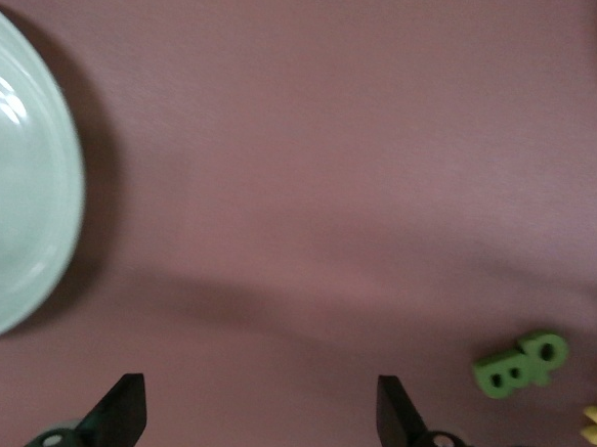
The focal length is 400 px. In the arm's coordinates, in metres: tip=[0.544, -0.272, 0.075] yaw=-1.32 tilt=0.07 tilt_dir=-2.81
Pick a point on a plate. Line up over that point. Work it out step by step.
Plate: pixel (19, 176)
Spot straight below the gripper: (268, 326)
Offset right in the picture: about -0.138 m
Offset up in the picture: about 0.095 m
Picture right, in the arm's axes = (cos(yaw), sin(yaw)) = (cos(-1.32), sin(-1.32)) = (0.248, -0.969)
Picture up, in the arm's axes = (-sin(yaw), cos(yaw)) = (0.969, 0.248)
Move = offset right * picture right + offset up * picture up = -0.138 * (0.248, -0.969) + 0.095 * (0.969, 0.248) = (0.058, 0.157) m
Target = tip + move = (0.544, -0.272) + (0.058, 0.157) = (0.602, -0.115) m
Length of the move = sqrt(0.058^2 + 0.157^2) = 0.167 m
Lined up already (within 0.02 m)? 0.167 >= 0.02, so no
